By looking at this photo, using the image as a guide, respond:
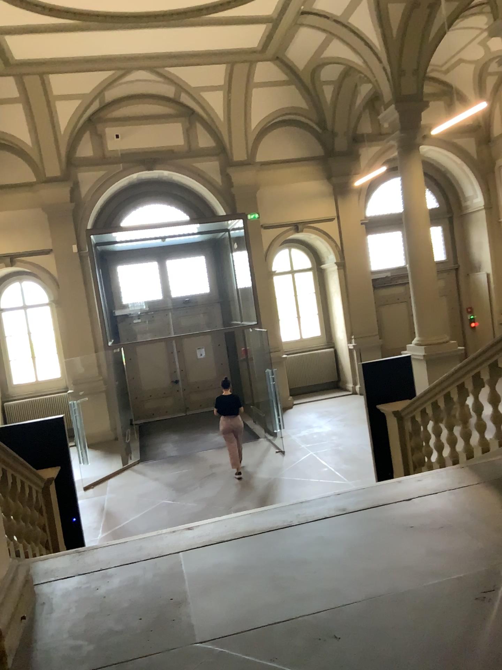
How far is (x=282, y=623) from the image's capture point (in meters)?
2.60

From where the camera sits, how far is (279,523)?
372 centimetres

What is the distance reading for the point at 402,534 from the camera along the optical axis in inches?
131

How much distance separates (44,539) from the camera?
4.27 meters

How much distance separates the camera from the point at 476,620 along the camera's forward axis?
7.96 ft

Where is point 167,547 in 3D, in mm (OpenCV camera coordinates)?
(-546, 1378, 3594)

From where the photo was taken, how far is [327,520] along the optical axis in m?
3.69

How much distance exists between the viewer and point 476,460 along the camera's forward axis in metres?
4.30

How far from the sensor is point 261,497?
4.74m

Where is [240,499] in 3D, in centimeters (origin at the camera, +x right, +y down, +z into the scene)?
(-10, 143, 478)

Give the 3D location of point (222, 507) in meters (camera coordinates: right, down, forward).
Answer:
(-0.25, 1.48, 4.73)

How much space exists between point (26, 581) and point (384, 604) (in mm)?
1909

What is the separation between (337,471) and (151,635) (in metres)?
2.63

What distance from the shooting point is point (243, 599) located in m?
2.84
